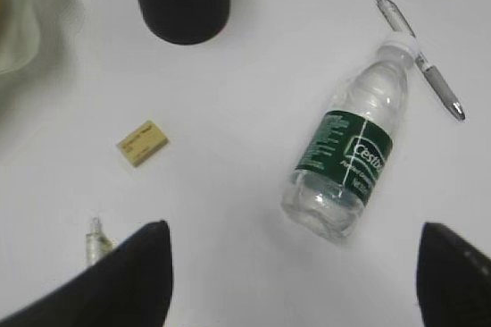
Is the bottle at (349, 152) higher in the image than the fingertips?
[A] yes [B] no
A
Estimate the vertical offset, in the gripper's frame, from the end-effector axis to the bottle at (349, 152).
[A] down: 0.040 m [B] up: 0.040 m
A
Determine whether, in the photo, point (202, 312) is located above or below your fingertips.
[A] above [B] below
B
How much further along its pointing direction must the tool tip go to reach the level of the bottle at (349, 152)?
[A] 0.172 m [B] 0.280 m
A
